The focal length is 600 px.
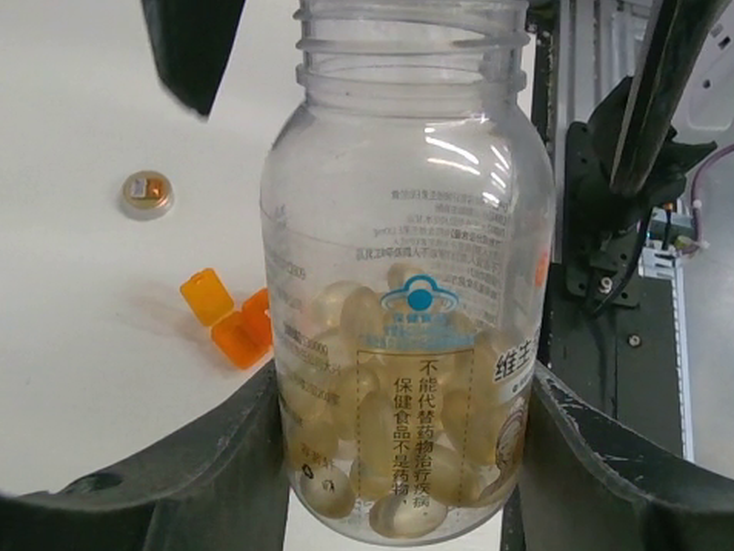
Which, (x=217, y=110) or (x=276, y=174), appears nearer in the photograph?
(x=276, y=174)

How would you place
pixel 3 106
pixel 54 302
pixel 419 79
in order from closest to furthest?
pixel 419 79 < pixel 54 302 < pixel 3 106

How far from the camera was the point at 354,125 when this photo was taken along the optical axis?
3.59 inches

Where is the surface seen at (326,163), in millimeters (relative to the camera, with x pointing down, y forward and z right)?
(-17, 92, -6)

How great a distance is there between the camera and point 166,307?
0.483 metres

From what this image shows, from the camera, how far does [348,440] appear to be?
0.107 meters

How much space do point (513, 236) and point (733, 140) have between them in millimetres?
667

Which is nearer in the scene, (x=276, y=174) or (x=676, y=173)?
(x=276, y=174)

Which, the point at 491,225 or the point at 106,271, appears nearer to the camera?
the point at 491,225

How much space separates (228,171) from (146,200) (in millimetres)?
74

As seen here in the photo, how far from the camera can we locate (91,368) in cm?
45.5

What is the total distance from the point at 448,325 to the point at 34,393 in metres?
0.434

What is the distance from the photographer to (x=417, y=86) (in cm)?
8.7

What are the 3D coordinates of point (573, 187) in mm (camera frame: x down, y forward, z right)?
(-84, 557, 195)

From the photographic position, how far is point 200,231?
51.5 cm

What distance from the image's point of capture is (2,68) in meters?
0.567

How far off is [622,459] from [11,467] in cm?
45.1

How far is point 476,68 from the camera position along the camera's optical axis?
0.088m

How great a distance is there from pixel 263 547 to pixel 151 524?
47 mm

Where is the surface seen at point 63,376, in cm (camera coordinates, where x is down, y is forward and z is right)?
(7.4, 45.1, -21.9)

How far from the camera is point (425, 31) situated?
8.5 cm

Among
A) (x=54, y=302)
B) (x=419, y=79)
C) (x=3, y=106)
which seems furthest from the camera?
(x=3, y=106)

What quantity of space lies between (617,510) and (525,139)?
61 mm
